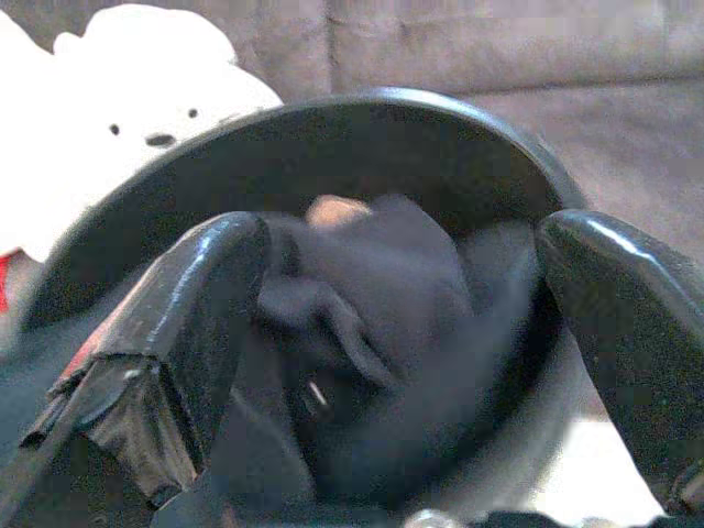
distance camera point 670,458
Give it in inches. 2.6
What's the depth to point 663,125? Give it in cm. 64.5
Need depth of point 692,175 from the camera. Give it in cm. 56.9
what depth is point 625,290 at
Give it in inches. 2.9
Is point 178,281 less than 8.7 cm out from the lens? yep
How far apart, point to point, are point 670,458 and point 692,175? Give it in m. 0.651
